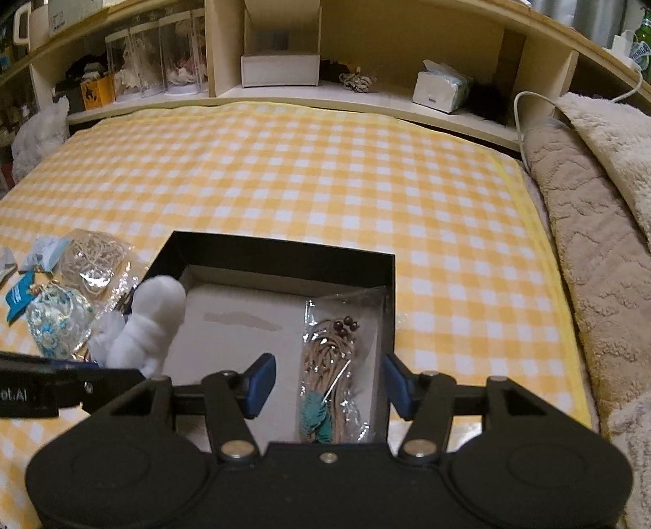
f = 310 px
What is the distance between the surface at 259,162 and the surface at 80,231, measured point to point?
28.7 centimeters.

In this image, which is closer: the surface at 211,168 or the surface at 241,294?
The surface at 241,294.

Is distance camera to the surface at 198,289 smaller than 40 centimeters? True or false?
True.

I'd like the distance from the camera to the surface at 80,231.
34.1 centimeters.

I need to know: is the surface at 401,257 nearer the camera than the surface at 259,162 is? True or false?
True.

